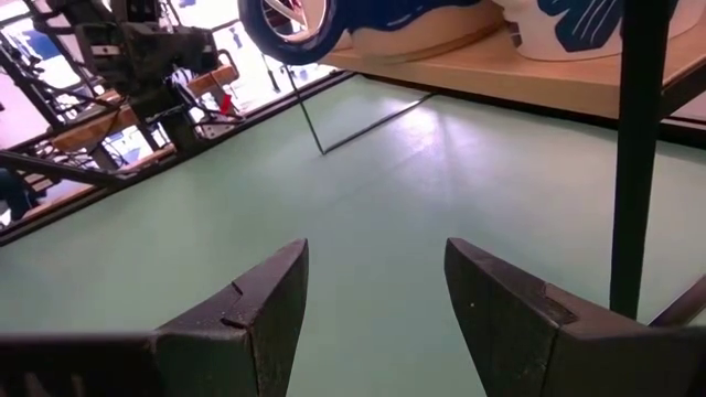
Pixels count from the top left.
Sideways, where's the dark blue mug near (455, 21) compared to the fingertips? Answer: 4 centimeters to the right
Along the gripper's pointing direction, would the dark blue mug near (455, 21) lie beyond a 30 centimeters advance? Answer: No
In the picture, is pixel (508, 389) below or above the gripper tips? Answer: Below
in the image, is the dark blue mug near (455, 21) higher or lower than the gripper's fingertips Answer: Higher
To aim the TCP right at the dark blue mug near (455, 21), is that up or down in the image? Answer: Up
